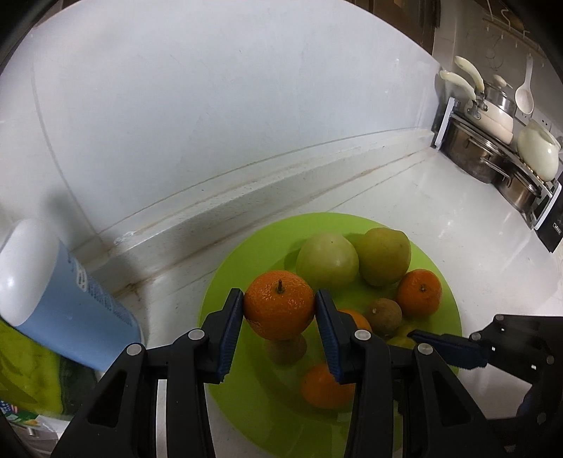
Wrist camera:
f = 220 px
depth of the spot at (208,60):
10.9 centimetres.
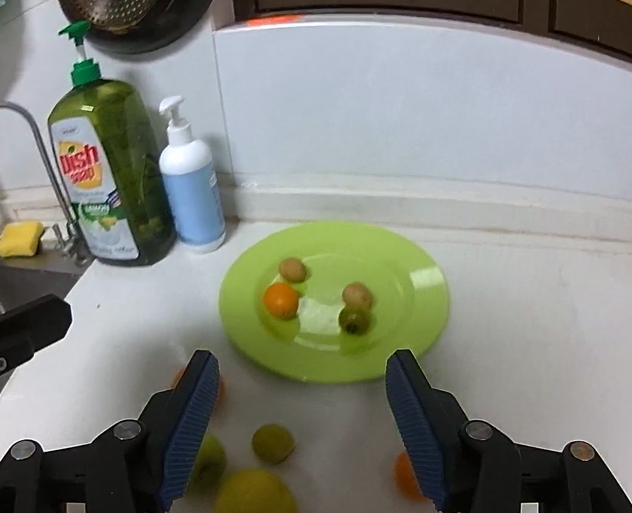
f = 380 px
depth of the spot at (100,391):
28.5 centimetres.
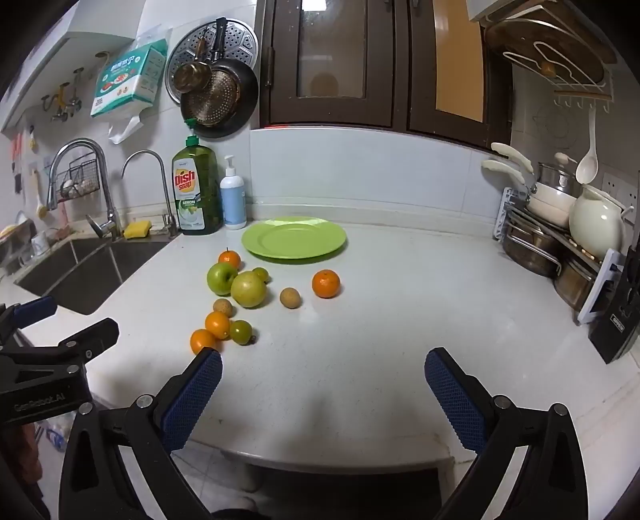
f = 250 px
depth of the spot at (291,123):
58.8 centimetres.
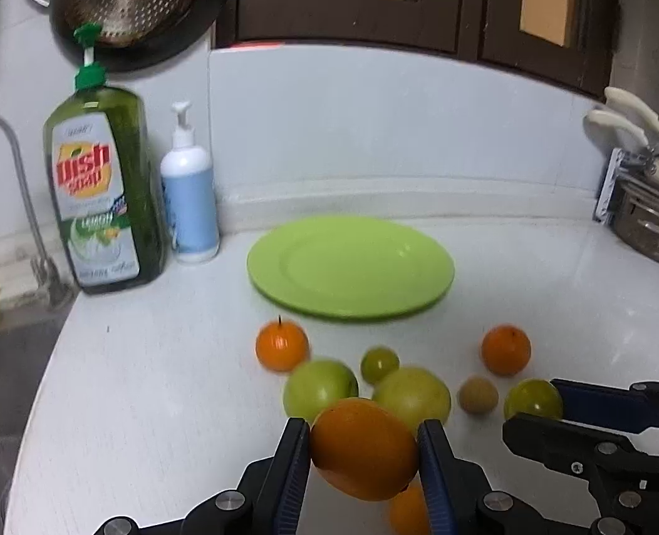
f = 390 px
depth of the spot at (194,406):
25.5 centimetres.
